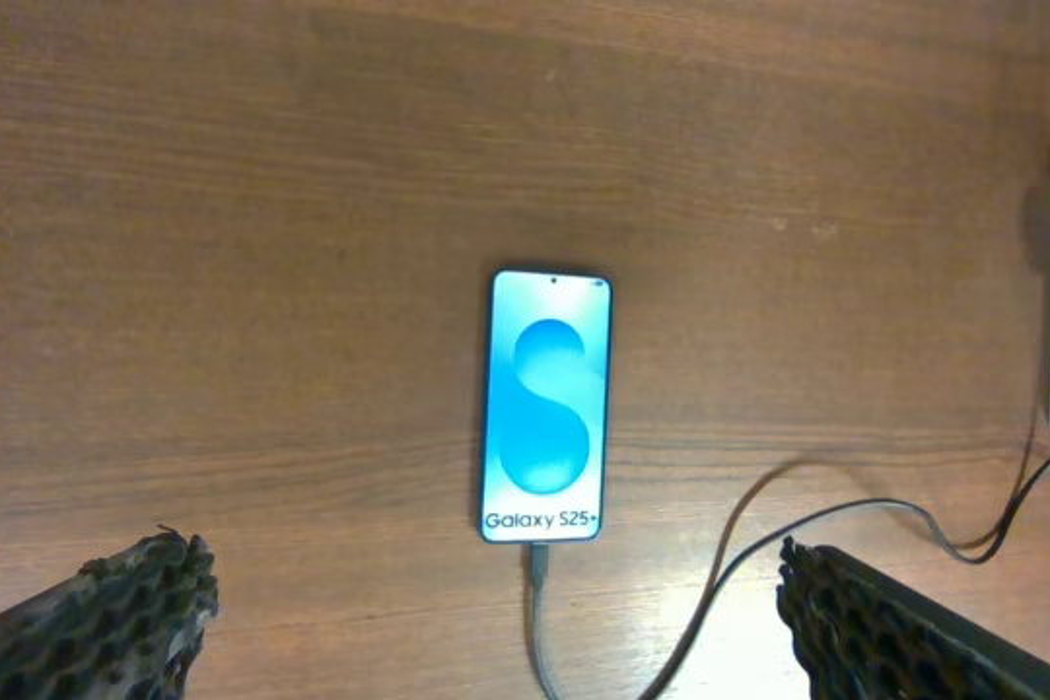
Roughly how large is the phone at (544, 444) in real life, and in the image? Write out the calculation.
Real span ≈ 15.7 cm
Edges: (540, 541), (552, 273)
Apparent span = √((552 − 540)² + (541 − 273)²) = 268 px
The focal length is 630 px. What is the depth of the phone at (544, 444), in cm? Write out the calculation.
Depth = focal length × real span ÷ apparent span = 630 × 15.7 ÷ 268 = 36.9 cm
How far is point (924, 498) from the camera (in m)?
0.463
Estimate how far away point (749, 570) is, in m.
0.421
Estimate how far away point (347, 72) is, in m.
0.347
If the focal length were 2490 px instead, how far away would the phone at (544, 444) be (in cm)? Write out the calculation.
Depth = focal length × real span ÷ apparent span = 2490 × 15.7 ÷ 268 = 145.9 cm
